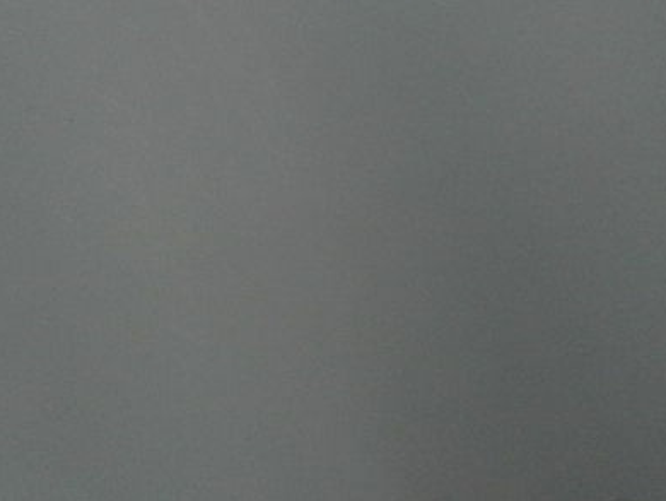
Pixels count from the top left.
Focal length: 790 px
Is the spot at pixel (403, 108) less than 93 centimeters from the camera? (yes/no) Yes.
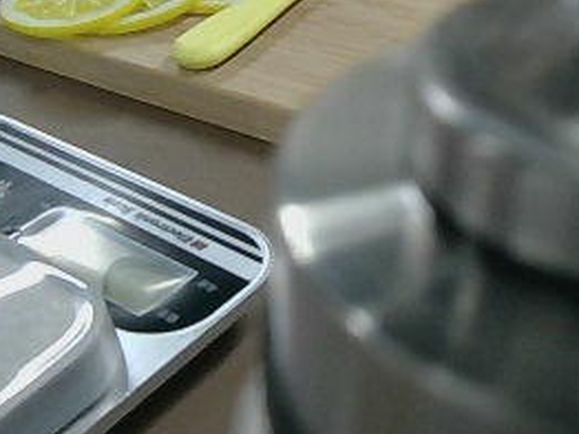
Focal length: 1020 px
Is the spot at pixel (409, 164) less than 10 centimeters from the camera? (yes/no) No.
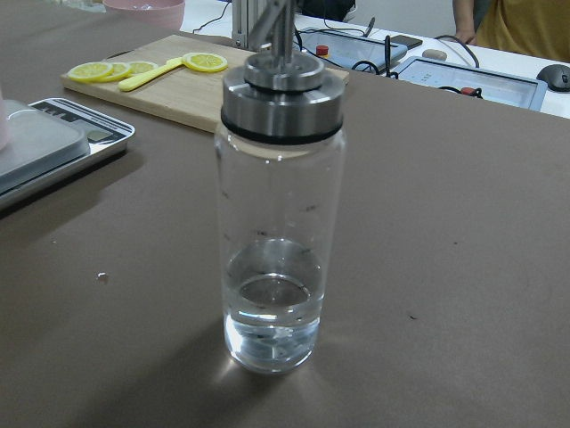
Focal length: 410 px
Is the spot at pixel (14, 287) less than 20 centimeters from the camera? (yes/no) No.
